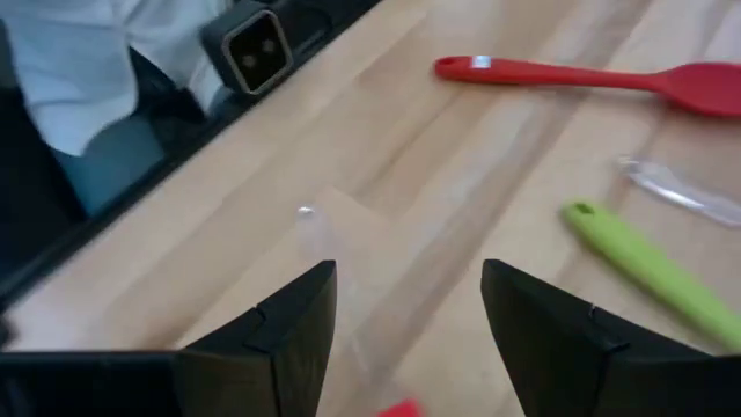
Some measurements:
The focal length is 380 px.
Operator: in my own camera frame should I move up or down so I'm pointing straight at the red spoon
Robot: Up in the wrist-cam view.
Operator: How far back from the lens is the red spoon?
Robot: It's 0.220 m away.
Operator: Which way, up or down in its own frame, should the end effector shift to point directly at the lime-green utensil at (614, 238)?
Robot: You'd move down.
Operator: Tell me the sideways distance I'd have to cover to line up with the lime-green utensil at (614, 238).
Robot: My estimate is 0.109 m right.
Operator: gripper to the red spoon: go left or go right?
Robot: Right.
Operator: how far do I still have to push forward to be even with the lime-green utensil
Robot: Something like 0.071 m.
